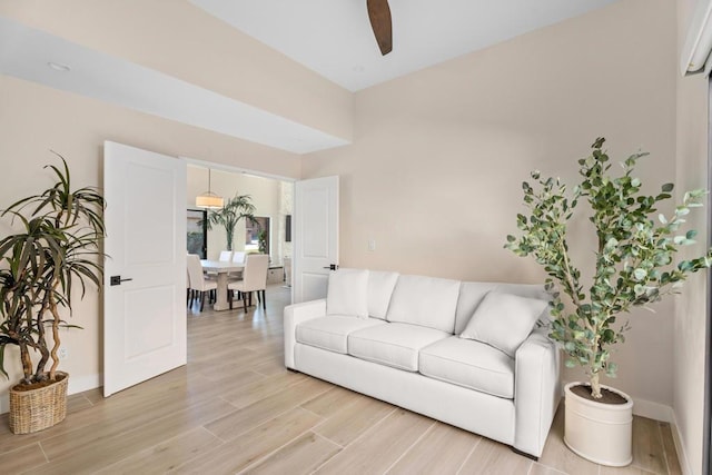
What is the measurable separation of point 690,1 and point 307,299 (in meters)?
4.30

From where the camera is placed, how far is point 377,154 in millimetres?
4031

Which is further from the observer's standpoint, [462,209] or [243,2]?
[462,209]

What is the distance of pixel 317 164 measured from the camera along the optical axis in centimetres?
466

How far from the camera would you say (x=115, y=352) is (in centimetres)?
283

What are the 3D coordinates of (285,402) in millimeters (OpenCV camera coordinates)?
(-556, 1296, 2670)

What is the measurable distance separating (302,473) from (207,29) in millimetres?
3232

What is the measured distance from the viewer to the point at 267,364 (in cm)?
345

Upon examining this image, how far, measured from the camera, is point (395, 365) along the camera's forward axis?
8.39 feet

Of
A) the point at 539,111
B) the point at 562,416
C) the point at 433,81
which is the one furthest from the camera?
the point at 433,81

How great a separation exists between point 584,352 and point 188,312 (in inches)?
224

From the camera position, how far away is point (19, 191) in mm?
2527

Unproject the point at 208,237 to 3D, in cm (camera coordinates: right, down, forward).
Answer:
(-361, 0, 831)

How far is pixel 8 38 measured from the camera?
2039mm

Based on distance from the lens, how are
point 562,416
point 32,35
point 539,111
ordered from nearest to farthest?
point 32,35 → point 562,416 → point 539,111

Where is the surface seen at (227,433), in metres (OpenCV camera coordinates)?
(-0.85, 1.30, 2.24)

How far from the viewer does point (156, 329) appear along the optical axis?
3.18m

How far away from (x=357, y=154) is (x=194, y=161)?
1868 mm

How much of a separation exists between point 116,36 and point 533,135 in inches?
128

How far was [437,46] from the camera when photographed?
3.22 metres

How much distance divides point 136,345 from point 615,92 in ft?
14.6

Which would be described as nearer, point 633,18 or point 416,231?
point 633,18
